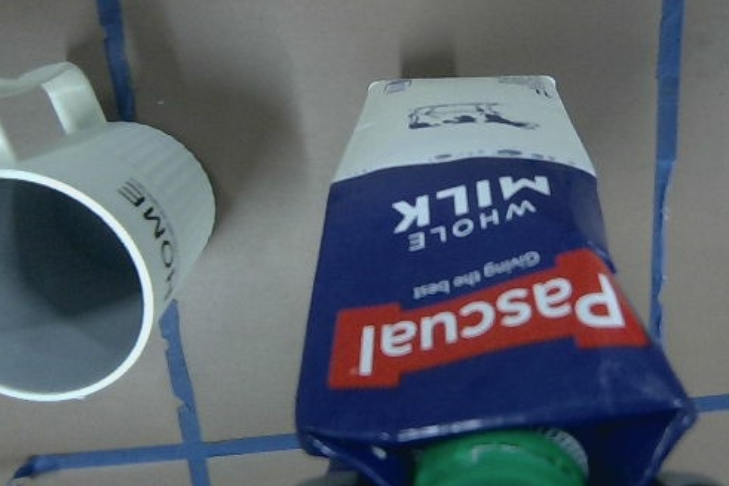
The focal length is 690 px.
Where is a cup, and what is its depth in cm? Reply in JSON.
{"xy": [79, 234], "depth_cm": 31.7}
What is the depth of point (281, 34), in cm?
30.3
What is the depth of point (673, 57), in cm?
31.5
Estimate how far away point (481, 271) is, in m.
0.144
